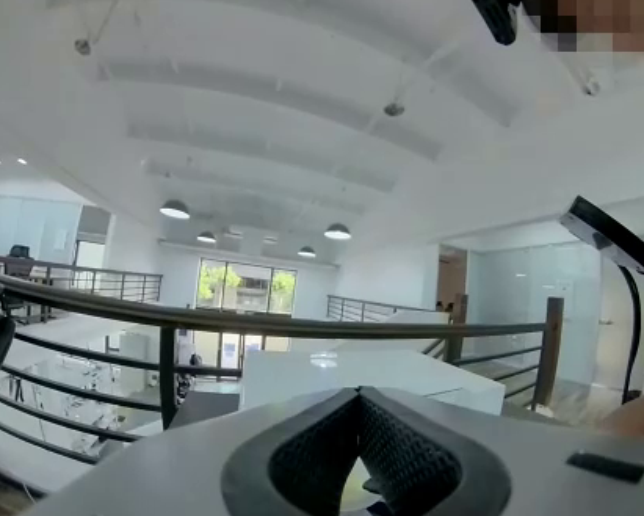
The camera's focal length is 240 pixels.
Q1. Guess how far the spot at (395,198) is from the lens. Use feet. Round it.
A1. From the viewpoint of this photo, the spot at (395,198) is 16 ft away.

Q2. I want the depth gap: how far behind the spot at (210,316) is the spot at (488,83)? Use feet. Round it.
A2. Behind the spot at (210,316), at a greater camera distance, sits the spot at (488,83), by 4 ft.

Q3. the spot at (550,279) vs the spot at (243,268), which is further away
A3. In terms of distance to the camera, between the spot at (550,279) and the spot at (243,268) the larger belongs to the spot at (243,268).

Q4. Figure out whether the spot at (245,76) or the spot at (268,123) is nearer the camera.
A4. Out of the spot at (268,123) and the spot at (245,76), closest to the camera is the spot at (245,76).

